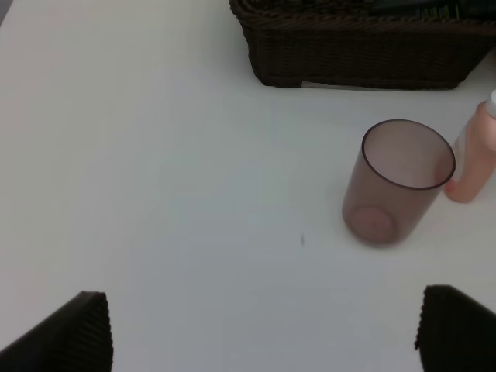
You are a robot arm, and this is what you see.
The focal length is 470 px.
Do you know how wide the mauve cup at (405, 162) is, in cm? Something like 6.8 cm.
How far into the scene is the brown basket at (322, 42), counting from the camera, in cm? Looks like 48.7 cm.
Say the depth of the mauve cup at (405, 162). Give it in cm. 41.2 cm from the camera.
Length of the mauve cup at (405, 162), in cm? Best guess, 11.2 cm.
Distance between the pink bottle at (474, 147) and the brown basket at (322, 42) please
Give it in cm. My estimate is 18.0 cm.
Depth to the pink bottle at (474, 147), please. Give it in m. 0.426 m or so.
